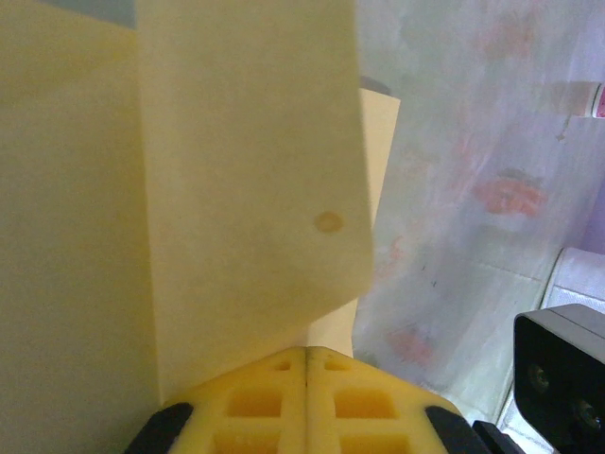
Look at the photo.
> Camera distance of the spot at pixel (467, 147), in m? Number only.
0.14
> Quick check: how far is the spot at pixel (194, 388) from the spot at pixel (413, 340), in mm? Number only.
104
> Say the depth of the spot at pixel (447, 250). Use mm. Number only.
150
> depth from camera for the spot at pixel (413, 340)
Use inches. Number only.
6
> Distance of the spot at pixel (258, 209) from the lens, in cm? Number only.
8
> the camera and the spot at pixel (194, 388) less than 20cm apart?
Yes.
